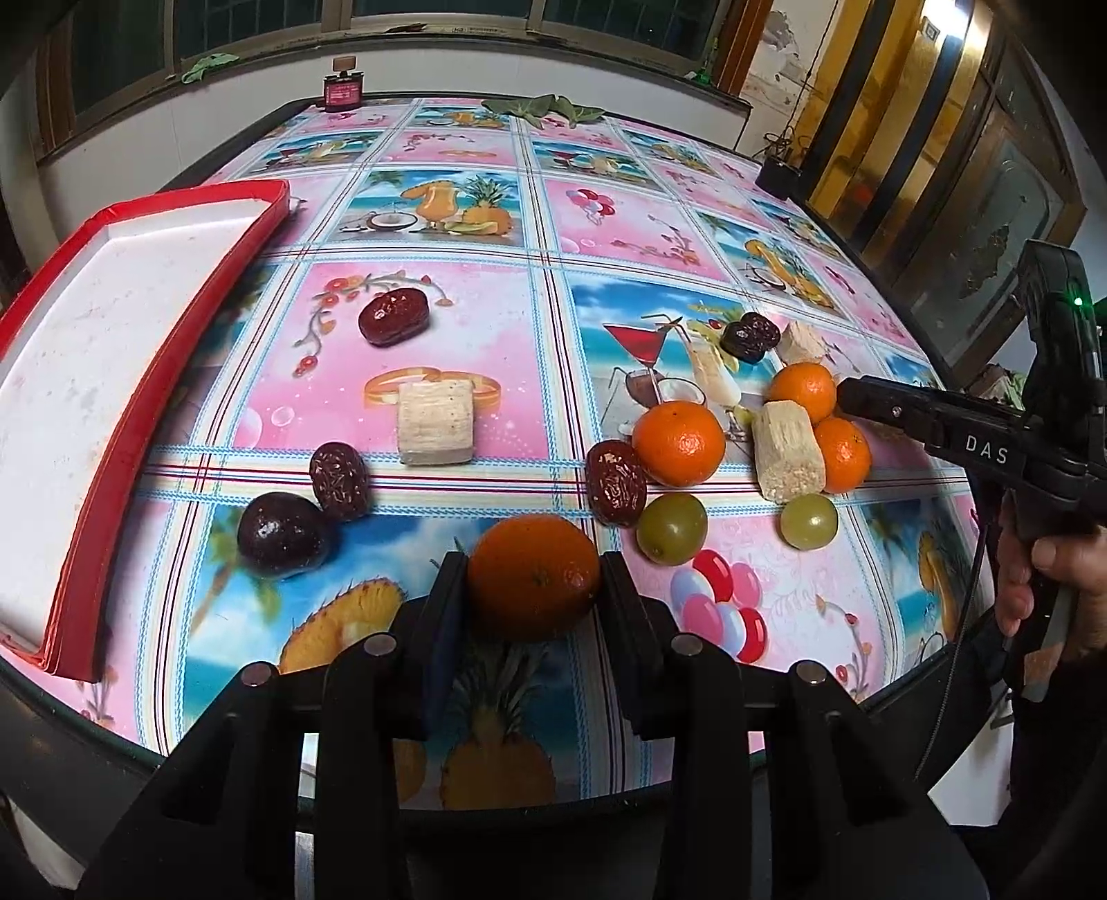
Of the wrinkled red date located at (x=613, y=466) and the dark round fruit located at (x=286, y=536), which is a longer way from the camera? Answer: wrinkled red date
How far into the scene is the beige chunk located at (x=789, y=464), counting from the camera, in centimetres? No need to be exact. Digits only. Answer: 15
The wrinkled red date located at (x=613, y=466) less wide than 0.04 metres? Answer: Yes
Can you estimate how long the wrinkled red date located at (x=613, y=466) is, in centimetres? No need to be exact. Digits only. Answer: 3
